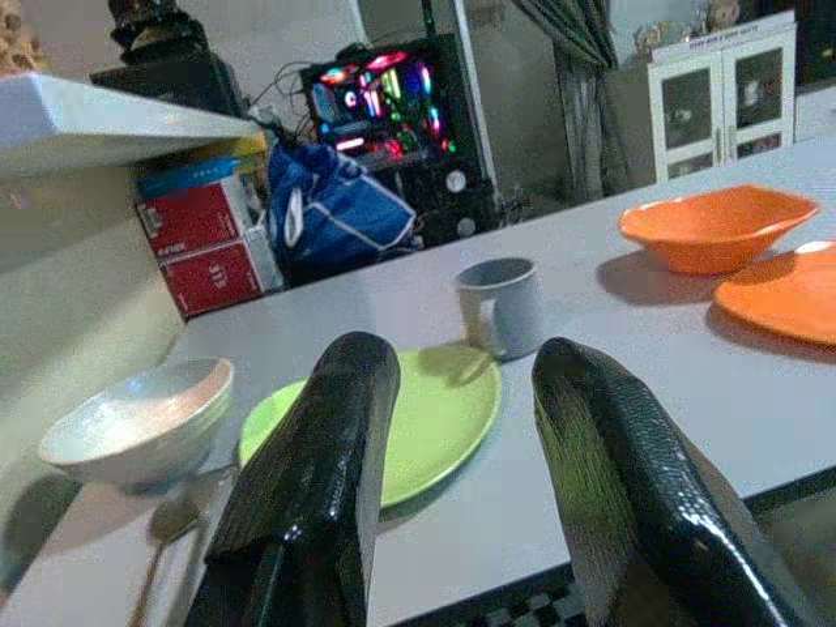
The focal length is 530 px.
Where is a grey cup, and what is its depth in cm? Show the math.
Location: (500, 297)
Opposite edges: (463, 318), (541, 300)
Size in the image = sqrt((541 - 463)**2 + (318 - 300)**2) = 80 px
True size ~ 7.3 cm
Depth = focal length * true size / size in the image = 530 * 7.3 / 80 = 48.4 cm
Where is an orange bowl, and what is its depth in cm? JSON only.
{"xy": [681, 227], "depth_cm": 65.0}
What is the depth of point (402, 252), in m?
1.032
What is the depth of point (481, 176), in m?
1.224
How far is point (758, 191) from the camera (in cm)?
61.1
